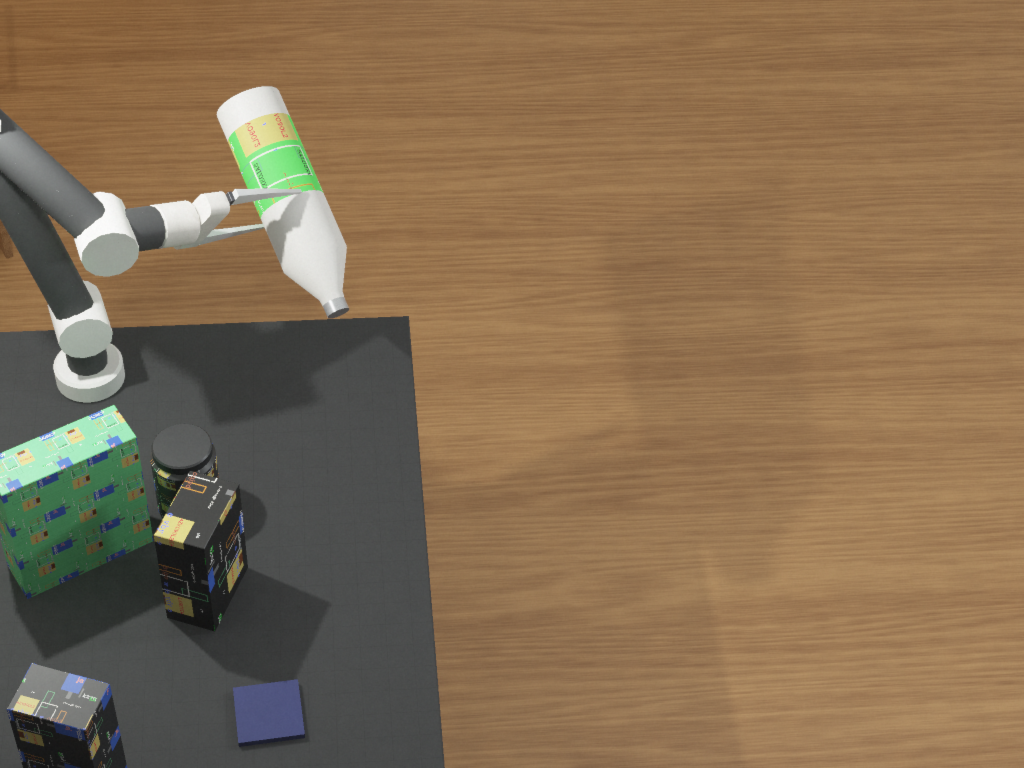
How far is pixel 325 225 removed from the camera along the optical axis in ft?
7.959

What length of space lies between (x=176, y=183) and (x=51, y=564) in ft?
5.231

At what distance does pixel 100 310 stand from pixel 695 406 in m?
1.289

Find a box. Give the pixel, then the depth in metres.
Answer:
[201,550], 2.166 metres

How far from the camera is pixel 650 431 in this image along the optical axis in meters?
3.355

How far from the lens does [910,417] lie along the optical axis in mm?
3401

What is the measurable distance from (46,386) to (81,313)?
0.164 metres

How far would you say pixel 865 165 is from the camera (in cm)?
387.1

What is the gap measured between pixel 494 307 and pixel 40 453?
57.53 inches

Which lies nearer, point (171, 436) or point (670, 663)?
point (171, 436)

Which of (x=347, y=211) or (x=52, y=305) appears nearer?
(x=52, y=305)

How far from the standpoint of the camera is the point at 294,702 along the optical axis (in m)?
2.208

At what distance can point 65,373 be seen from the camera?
8.238 ft

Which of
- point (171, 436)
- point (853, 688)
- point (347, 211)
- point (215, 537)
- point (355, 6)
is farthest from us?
point (355, 6)

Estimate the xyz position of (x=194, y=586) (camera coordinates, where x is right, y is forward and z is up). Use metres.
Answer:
(-0.373, 2.224, -0.238)

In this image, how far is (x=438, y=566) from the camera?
3134 millimetres

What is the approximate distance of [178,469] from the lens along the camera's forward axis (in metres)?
2.300

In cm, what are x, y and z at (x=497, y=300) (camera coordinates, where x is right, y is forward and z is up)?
(-2.7, 356.4, 15.7)

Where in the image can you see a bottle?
(289, 216)
